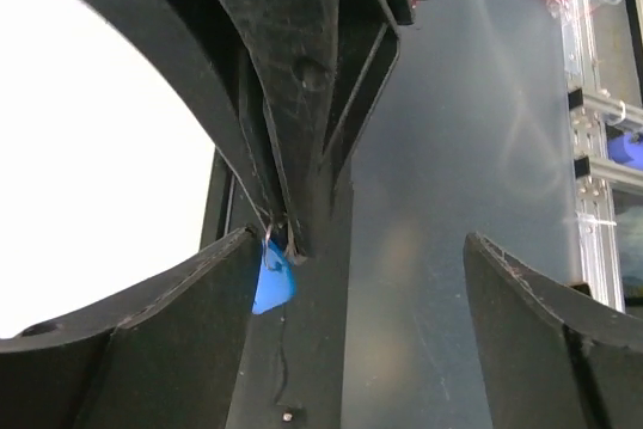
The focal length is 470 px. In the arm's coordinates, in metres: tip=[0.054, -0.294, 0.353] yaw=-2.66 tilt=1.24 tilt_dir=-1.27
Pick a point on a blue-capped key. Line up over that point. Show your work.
Blue-capped key: pixel (275, 288)
Going straight down, the gripper lands at: (201, 301)
Gap right in the picture: about -0.020 m (measured in the arm's xy plane; from this camera angle, the point appears right of the landing spot)
Gap up in the picture: about -0.014 m (measured in the arm's xy plane; from this camera angle, the point appears above the landing spot)
Picture right, in the arm's axes = (cos(yaw), sin(yaw)) = (cos(-2.66), sin(-2.66)) = (-0.886, -0.463)
Picture up, in the arm's axes = (-sin(yaw), cos(yaw)) = (0.463, -0.886)
Move = gap right * picture right + gap up * picture up = -0.020 * (-0.886, -0.463) + (-0.014) * (0.463, -0.886) = (0.011, 0.022) m
Target = tip + move = (0.054, -0.294) + (0.011, 0.022) = (0.065, -0.272) m
Distance to move = sqrt(0.011^2 + 0.022^2) = 0.025 m
Lined up to begin with (within 0.02 m)? 0.025 >= 0.02, so no
